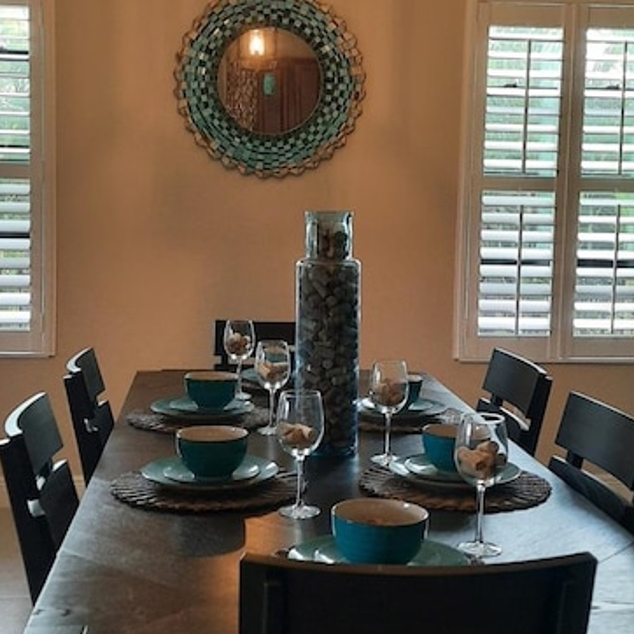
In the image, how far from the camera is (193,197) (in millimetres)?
3863

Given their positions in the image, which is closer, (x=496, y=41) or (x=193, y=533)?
(x=193, y=533)

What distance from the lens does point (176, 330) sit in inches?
154

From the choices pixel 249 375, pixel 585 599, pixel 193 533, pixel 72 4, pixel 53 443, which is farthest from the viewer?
pixel 72 4

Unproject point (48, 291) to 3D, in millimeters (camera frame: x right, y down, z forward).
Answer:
(-1032, -98, 3821)

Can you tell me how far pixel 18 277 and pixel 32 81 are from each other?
74cm

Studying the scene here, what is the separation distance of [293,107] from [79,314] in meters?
1.16

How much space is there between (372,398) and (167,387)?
908 millimetres

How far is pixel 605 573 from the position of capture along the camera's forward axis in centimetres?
134

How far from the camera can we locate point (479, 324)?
3944 millimetres

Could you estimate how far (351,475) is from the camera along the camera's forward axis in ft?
5.97

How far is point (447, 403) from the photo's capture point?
2.49 meters

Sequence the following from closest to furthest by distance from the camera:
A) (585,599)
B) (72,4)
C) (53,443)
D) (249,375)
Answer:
(585,599) < (53,443) < (249,375) < (72,4)

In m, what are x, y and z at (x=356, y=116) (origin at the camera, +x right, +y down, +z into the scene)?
(0.15, -0.78, 3.84)

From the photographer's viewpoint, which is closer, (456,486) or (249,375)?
(456,486)

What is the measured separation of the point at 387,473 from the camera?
1.80 meters

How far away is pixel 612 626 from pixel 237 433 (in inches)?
30.9

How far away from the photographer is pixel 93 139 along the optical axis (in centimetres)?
381

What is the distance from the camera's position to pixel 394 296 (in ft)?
13.0

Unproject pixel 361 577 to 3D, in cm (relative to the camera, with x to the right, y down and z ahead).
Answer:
(4, 24, 93)

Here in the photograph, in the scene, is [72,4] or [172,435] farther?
[72,4]

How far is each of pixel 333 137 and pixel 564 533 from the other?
8.38 feet

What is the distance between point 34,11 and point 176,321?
4.22ft
